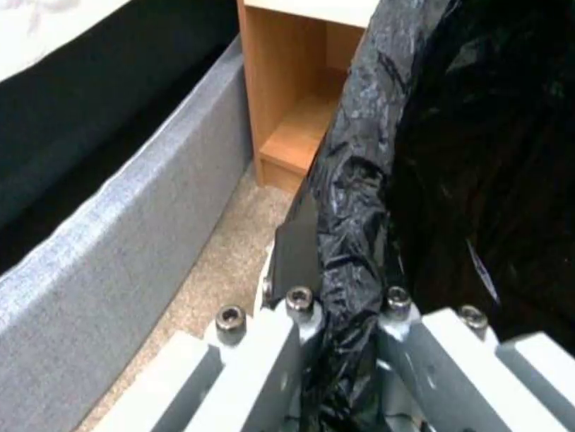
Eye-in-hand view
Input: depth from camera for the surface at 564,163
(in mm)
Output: 185 millimetres.
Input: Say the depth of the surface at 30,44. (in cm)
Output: 33.2 centimetres.
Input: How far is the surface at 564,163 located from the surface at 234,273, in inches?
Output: 18.8 inches.
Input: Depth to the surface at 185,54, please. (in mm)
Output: 541 millimetres.
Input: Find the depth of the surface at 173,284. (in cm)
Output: 55.5 centimetres.
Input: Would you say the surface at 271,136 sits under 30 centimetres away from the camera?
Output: No.
